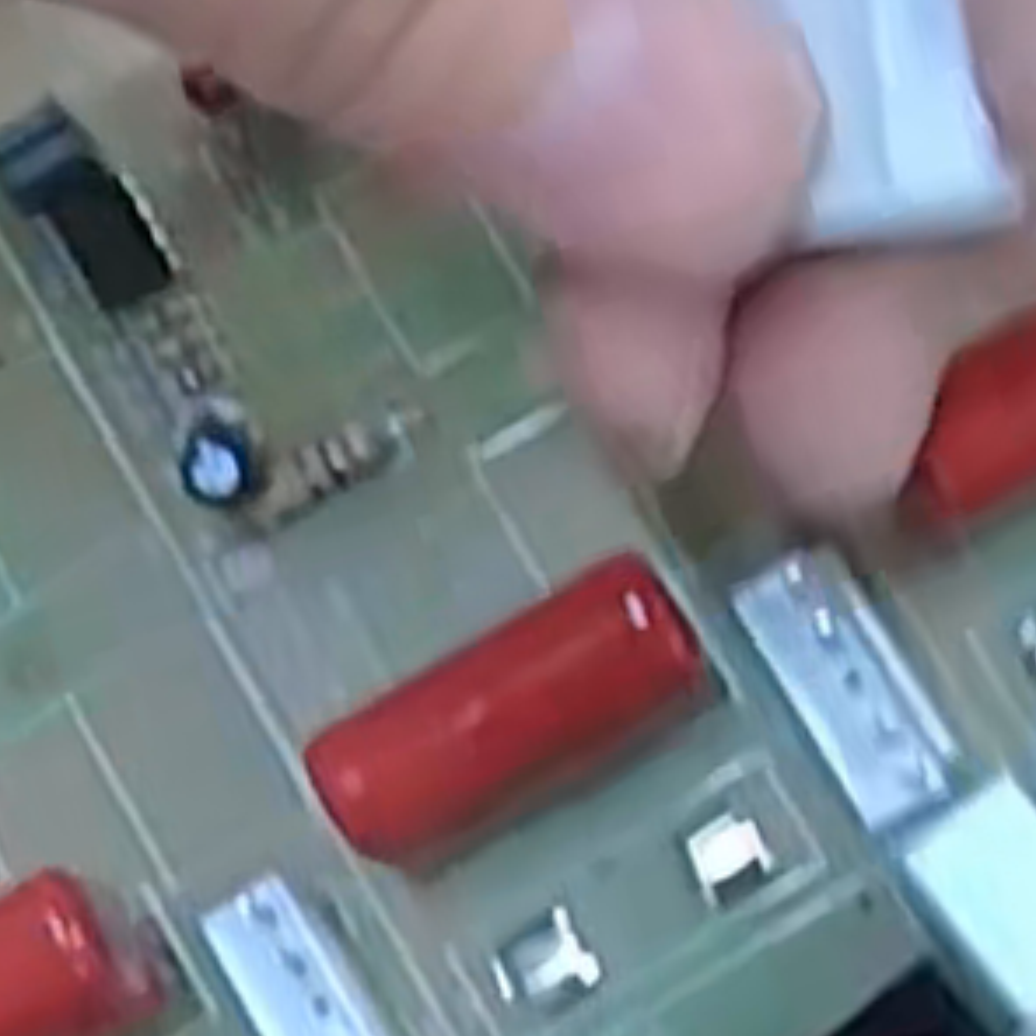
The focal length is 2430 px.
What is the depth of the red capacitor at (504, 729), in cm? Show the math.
Edge pixels: (332, 825), (681, 612)
Real span: about 2.9 cm
Span in the image = sqrt((681 - 332)^2 + (825 - 612)^2) = 409 px
Distance from the camera = focal length * real span / span in the image = 2430 * 2.9 / 409 = 17.2 cm
